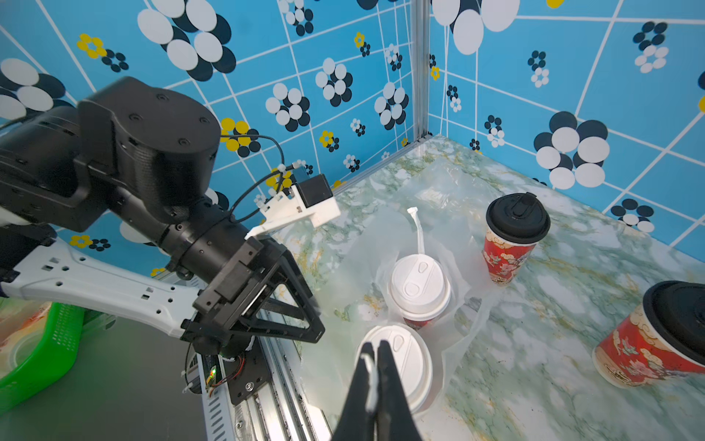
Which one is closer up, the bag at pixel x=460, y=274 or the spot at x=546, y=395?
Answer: The spot at x=546, y=395.
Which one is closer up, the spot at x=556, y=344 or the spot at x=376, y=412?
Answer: The spot at x=376, y=412.
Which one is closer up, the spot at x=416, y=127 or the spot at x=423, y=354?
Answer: The spot at x=423, y=354.
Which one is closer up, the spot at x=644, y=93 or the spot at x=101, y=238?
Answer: The spot at x=644, y=93.
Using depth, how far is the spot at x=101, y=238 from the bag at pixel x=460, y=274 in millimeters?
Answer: 783 mm.
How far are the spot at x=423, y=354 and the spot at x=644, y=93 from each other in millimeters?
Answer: 554 mm.
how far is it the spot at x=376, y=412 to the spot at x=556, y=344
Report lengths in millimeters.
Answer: 504 mm.
